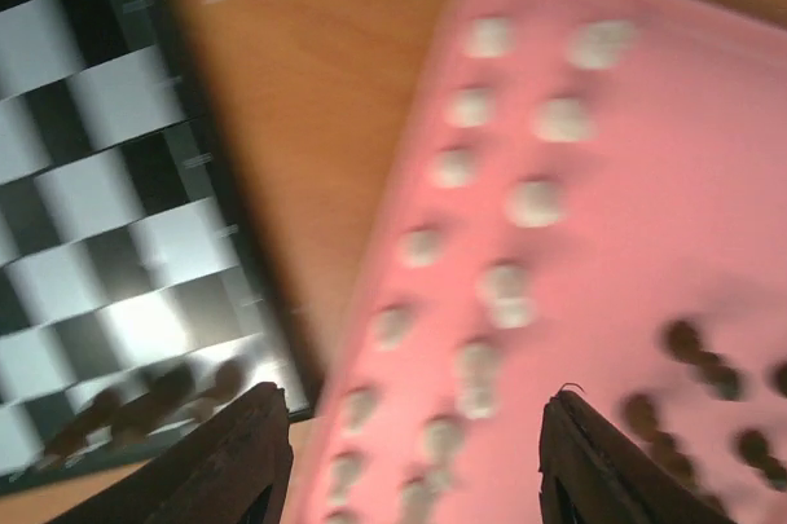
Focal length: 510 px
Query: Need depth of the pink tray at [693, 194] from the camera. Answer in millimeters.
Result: 213 millimetres
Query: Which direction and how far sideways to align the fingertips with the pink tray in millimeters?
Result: Right by 115 millimetres
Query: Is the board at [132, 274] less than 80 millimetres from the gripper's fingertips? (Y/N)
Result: N
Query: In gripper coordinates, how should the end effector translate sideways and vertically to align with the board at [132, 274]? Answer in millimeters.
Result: Left by 128 millimetres and down by 41 millimetres
